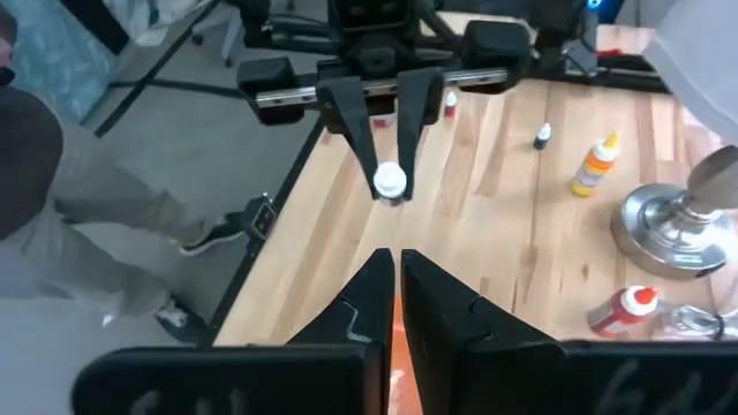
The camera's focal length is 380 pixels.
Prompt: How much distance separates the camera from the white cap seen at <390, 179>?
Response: 0.212 meters

